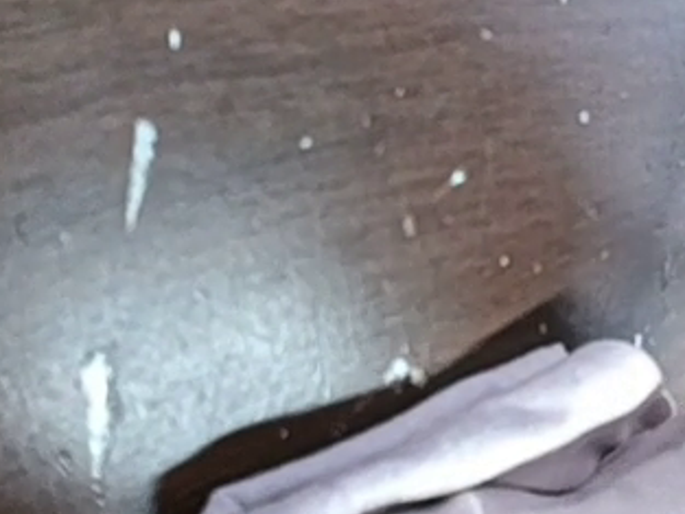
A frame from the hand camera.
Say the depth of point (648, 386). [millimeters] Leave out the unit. 112
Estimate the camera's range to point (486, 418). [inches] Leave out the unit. 3.7
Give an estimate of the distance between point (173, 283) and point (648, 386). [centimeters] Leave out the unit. 8.0
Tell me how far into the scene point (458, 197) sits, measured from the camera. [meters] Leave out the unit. 0.095
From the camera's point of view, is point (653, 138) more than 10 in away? No.
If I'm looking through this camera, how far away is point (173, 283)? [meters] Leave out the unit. 0.071
